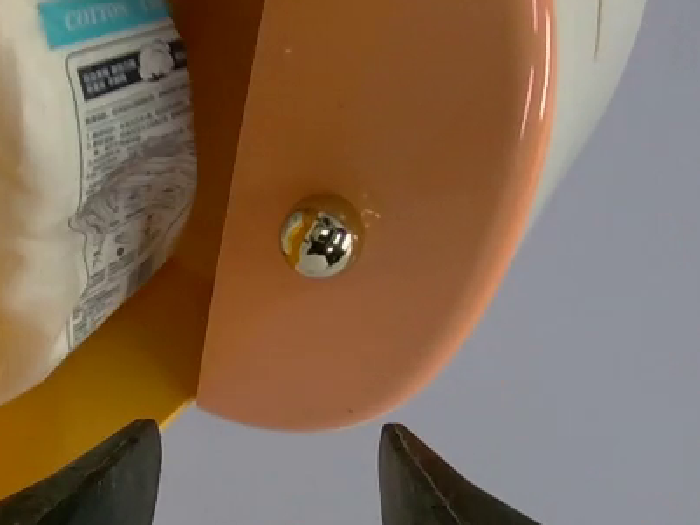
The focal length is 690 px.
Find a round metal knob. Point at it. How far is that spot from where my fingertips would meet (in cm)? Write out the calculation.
Where the fingertips would meet: at (266, 435), depth ≈ 14.9 cm
Round metal knob: at (322, 231), depth ≈ 18.2 cm
Forward = object depth - fingertip depth = 18.2 - 14.9 = 3.3 cm
Right of the fingertips ≈ 1.3 cm
Down from the fingertips ≈ -5.0 cm
Total distance = sqrt(forward^2 + right^2 + down^2) = sqrt(3.3^2 + 1.3^2 + (-5.0)^2) = 6.1 cm
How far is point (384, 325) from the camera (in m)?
0.201
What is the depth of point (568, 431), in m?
0.422
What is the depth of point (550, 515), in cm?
41.7
